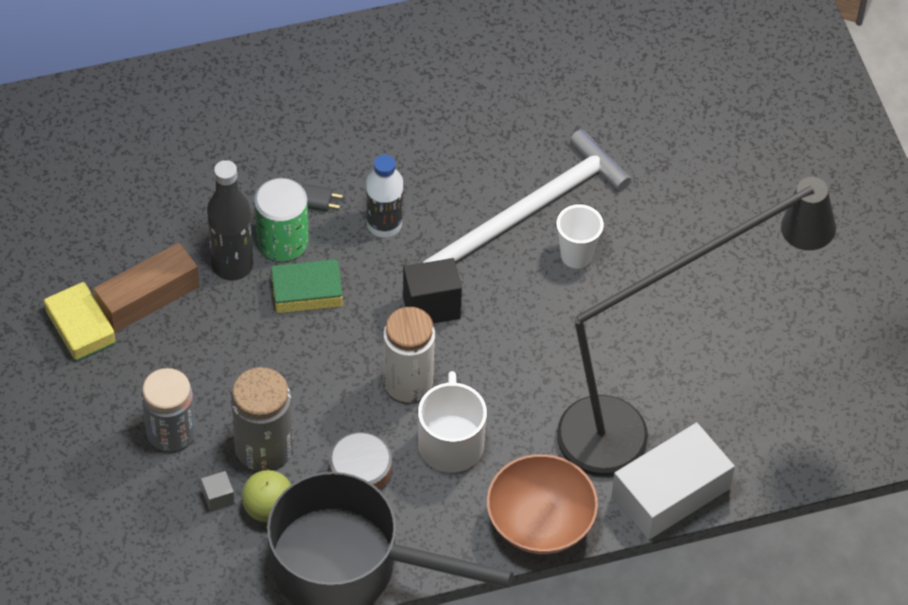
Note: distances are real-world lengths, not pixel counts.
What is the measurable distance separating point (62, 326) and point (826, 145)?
1.16m

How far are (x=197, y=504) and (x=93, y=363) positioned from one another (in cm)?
27.4

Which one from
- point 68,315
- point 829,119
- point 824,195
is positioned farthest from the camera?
point 829,119

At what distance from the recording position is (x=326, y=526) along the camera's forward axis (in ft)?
12.72

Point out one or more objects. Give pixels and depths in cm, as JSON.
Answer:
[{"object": "hammer", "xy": [542, 197], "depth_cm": 416.4}, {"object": "jar", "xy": [168, 409], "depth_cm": 384.8}]

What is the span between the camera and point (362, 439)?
3.92 meters

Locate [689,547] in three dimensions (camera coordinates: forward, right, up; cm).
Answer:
(490.6, 40.4, -42.2)

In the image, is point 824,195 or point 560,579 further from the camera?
point 560,579

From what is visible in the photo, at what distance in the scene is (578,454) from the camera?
12.905 ft

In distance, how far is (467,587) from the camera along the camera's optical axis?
3837mm

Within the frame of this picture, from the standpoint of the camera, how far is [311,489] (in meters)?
3.84

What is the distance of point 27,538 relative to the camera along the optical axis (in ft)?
12.67

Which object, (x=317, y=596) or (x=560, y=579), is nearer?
(x=317, y=596)

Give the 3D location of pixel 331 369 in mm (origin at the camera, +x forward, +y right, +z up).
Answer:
(4021, -173, -94)

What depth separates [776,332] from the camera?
13.362ft

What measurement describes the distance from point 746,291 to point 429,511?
1.919 feet

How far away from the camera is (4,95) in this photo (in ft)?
14.02

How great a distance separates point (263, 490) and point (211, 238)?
405mm
